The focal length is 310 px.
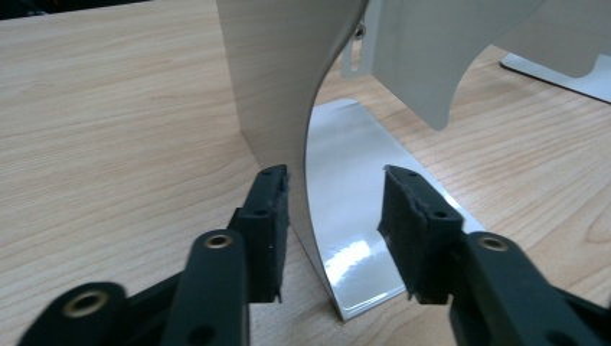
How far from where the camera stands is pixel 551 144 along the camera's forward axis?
199 millimetres

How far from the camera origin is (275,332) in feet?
0.397

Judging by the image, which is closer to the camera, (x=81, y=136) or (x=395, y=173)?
(x=395, y=173)

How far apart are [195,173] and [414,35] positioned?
0.163 metres

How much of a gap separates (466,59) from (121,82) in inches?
9.93

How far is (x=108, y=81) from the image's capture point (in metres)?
0.252

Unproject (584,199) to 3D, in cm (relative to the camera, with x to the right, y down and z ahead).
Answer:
(15.0, 1.4, 16.7)

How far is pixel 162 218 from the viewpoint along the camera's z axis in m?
0.158

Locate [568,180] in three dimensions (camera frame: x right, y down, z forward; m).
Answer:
(0.150, 0.004, 0.177)

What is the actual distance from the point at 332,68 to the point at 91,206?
202mm

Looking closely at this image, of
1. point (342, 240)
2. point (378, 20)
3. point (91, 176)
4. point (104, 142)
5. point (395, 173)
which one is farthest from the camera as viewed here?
point (378, 20)

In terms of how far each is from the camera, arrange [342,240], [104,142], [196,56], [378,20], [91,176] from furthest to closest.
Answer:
[196,56]
[378,20]
[104,142]
[91,176]
[342,240]

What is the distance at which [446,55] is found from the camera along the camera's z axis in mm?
191

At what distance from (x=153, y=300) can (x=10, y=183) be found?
17.5 cm

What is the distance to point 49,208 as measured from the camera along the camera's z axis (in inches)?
6.38

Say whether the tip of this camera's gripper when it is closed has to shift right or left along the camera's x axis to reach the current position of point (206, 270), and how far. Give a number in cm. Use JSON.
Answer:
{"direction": "left", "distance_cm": 2.9}

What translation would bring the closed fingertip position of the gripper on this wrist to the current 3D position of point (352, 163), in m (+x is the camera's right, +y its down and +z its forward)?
(0.018, -0.013, 0.073)

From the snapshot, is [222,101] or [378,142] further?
[222,101]

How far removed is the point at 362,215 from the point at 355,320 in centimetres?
5.2

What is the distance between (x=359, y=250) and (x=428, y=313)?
3.8 centimetres

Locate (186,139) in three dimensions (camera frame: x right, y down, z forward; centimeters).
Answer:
(-7.7, -2.2, 20.2)

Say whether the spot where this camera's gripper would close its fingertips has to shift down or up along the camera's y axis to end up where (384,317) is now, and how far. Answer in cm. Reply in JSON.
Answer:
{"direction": "down", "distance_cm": 5.0}

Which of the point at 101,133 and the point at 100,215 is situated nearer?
the point at 100,215

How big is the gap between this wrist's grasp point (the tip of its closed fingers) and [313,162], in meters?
0.075

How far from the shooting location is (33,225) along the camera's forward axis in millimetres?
154

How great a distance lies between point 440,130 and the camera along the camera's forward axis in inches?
8.22

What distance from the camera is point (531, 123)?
0.706 feet
